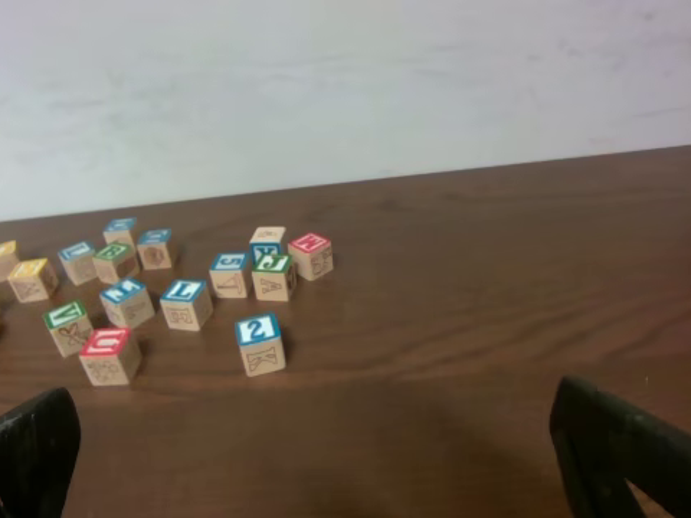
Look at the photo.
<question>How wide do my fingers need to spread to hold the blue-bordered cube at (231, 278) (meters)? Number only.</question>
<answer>0.034</answer>
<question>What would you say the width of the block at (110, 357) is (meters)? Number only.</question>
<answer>0.042</answer>
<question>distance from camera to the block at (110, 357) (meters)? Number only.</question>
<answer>0.329</answer>
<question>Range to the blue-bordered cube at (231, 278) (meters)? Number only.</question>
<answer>0.409</answer>
